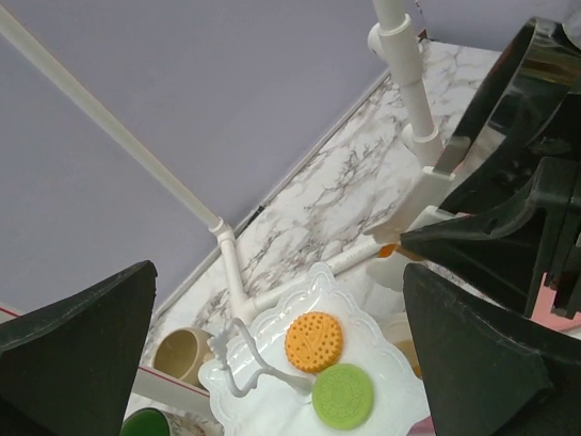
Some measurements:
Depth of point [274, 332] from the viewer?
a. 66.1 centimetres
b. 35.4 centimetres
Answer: b. 35.4 centimetres
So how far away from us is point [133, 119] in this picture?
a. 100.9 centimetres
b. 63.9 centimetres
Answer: b. 63.9 centimetres
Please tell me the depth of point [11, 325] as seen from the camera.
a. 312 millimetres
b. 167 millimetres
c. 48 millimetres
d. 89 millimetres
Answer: d. 89 millimetres
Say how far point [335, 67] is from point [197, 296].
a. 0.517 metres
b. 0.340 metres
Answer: a. 0.517 metres
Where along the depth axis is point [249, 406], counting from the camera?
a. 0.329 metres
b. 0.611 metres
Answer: a. 0.329 metres
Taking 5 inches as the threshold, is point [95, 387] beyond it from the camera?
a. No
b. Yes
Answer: a. No
